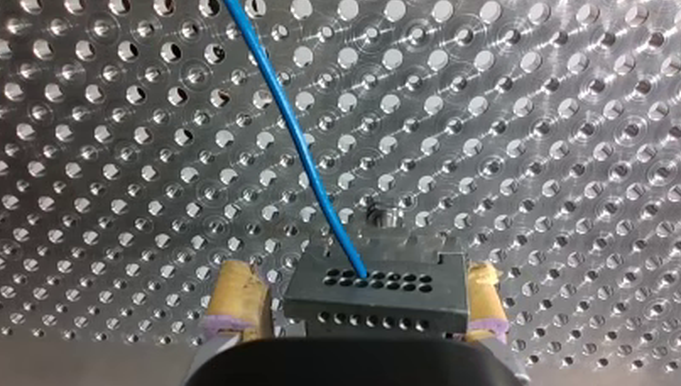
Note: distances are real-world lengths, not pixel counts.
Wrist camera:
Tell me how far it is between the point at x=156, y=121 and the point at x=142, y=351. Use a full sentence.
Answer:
The 3D distance between the point at x=156, y=121 and the point at x=142, y=351 comes to 15.7 cm.
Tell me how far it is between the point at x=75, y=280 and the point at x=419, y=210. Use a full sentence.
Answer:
The 3D distance between the point at x=75, y=280 and the point at x=419, y=210 comes to 20.8 cm.
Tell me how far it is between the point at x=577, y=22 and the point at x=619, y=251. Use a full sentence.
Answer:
The 3D distance between the point at x=577, y=22 and the point at x=619, y=251 comes to 12.4 cm.
